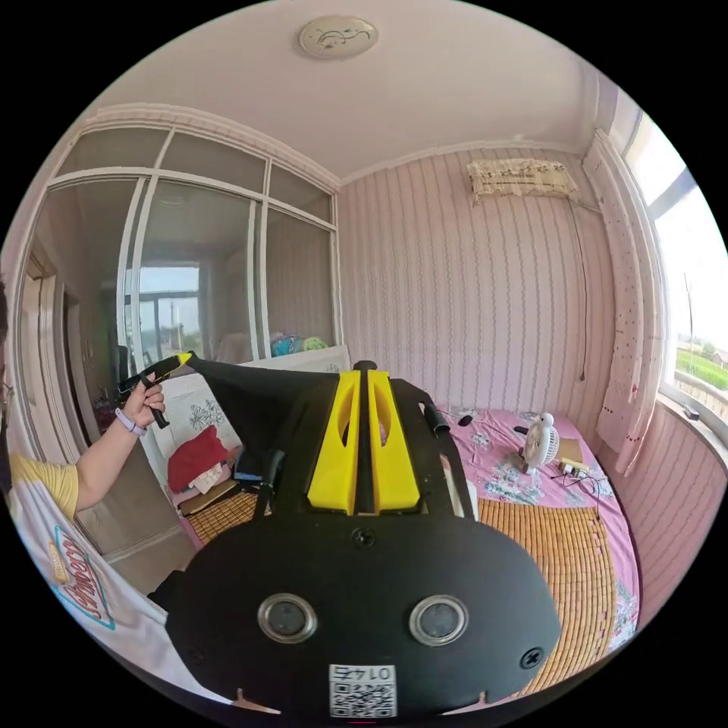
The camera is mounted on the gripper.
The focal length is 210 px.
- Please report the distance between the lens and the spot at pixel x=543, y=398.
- 1.40 meters
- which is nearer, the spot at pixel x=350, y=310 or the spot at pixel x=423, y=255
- the spot at pixel x=423, y=255
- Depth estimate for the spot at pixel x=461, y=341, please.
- 1.69 meters
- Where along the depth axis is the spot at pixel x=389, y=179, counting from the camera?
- 1.65 meters
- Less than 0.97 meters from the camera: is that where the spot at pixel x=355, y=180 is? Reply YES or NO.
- NO
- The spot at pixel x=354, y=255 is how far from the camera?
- 2.01 meters
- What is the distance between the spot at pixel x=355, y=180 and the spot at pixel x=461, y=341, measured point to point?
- 2.05 meters
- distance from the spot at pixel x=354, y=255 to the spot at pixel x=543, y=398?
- 2.22 meters
